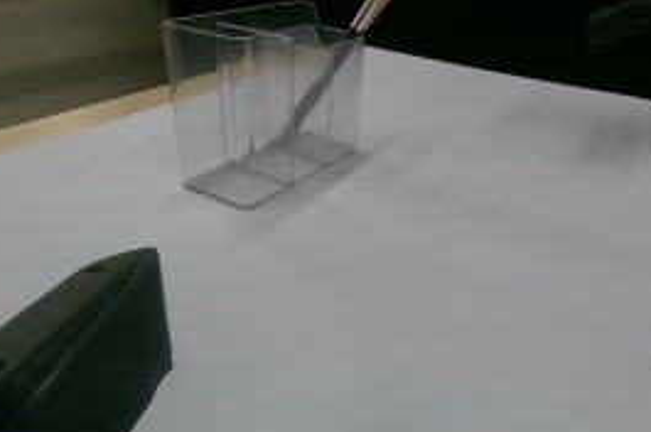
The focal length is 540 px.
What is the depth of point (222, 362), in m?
0.22
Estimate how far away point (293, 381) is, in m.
0.21
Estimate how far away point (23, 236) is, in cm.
28.4
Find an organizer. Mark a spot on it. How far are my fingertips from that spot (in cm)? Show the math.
Where the fingertips would meet: pixel (409, 268), depth ≈ 11.4 cm
Organizer: pixel (264, 67), depth ≈ 29.1 cm
Forward = object depth - fingertip depth = 29.1 - 11.4 = 17.7 cm
Right of the fingertips ≈ -6.4 cm
Down from the fingertips ≈ -9.8 cm
Straight-line distance = √(forward² + right² + down²) = √(17.7² + (-6.4)² + (-9.8)²) = 21.2 cm
